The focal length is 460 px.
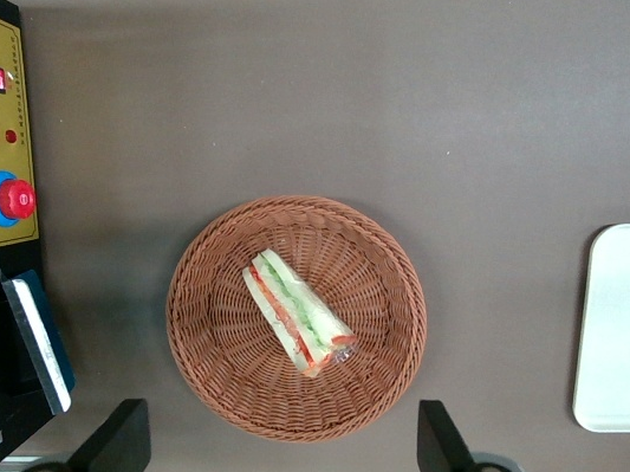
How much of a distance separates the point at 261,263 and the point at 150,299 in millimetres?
164

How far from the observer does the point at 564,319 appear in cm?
54.6

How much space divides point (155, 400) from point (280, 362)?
0.601ft

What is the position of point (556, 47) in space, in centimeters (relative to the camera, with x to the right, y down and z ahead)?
(26.0, -20.2, 49.8)

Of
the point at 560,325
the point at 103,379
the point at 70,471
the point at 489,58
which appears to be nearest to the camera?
the point at 70,471

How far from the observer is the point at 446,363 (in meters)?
0.566

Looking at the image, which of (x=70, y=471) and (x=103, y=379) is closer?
(x=70, y=471)

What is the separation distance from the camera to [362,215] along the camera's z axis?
485 millimetres

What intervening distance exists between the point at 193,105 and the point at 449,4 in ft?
0.990

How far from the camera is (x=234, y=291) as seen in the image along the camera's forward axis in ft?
1.819

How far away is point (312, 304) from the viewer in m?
0.473

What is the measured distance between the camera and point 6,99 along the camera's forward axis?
0.497m

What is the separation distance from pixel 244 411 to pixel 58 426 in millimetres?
279

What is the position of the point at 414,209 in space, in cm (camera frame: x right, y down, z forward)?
(11.6, -3.0, 53.6)

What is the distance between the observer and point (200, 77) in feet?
1.729

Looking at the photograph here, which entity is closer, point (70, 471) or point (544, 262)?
point (70, 471)

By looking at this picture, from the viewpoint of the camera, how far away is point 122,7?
521 mm

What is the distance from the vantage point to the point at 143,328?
0.582m

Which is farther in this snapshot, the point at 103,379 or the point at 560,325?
the point at 103,379

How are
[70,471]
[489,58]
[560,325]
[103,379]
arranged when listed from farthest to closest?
[103,379] → [560,325] → [489,58] → [70,471]

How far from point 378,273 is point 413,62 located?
0.782 ft

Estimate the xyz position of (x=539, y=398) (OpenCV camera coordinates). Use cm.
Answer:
(28.5, 20.6, 56.5)

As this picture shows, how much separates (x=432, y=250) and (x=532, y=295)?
0.441ft
